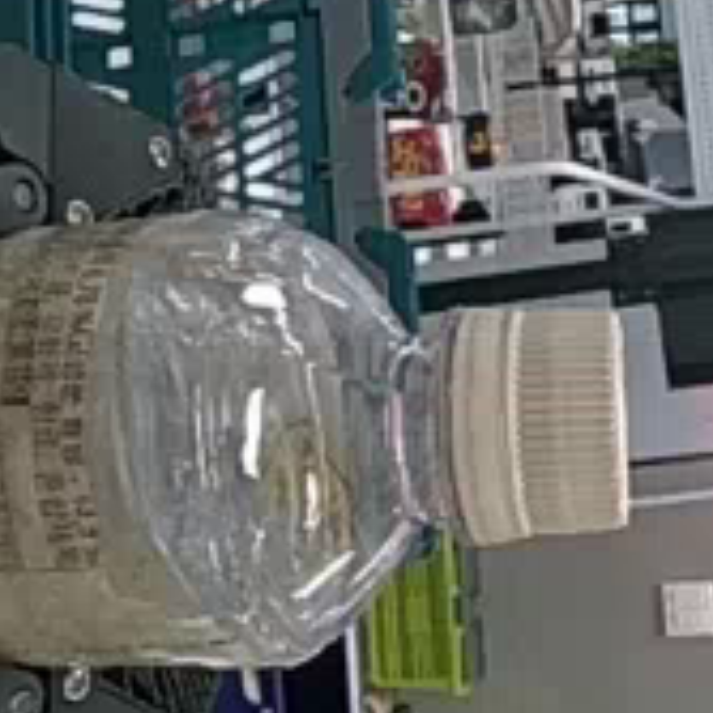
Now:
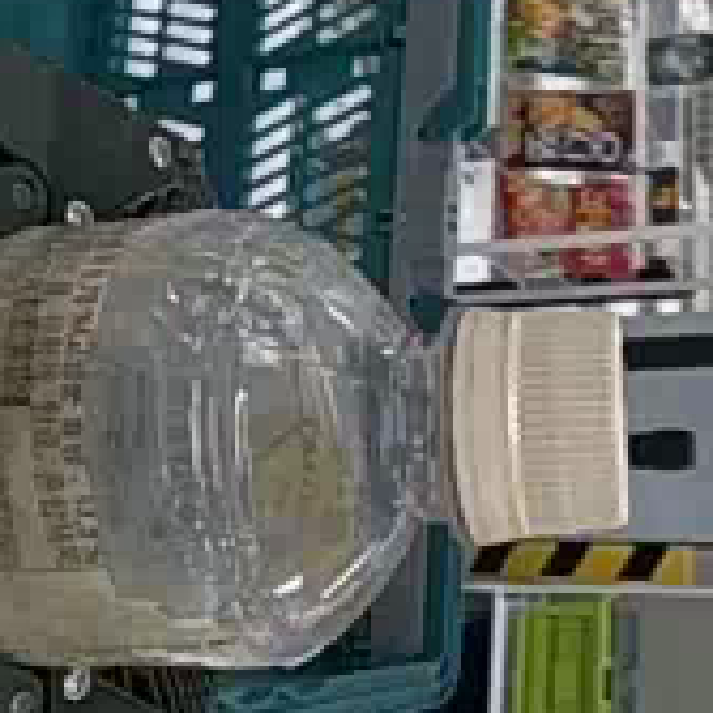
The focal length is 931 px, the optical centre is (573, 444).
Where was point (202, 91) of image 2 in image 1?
[119, 57]
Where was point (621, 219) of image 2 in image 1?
[433, 166]
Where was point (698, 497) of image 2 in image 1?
hidden
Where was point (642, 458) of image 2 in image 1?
hidden
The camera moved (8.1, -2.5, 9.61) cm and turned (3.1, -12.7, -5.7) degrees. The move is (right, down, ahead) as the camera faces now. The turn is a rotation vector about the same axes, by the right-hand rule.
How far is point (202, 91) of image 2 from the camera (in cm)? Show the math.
Match in image 1: (119, 57)
Lens distortion: small
Corrected for the turn = (119, 57) rotated by (-3.1, 12.7, 5.7) degrees = (393, 111)
Disparity in x = 393 - 202 = 191 px
Pixels from centre = 393 - 573 = -180 px
Depth = (focal length * move right - pixels from centre * move ahead) / disparity = (931 * 8.1 - (-180) * 9.61) / 191 = (7541.1 - (-1729.8)) / 191 = 9270.9 / 191 = 48.5 cm
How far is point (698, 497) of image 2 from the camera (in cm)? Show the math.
Match in image 1: hidden, so can't triangulate
Estimated depth ~ 211.3 cm
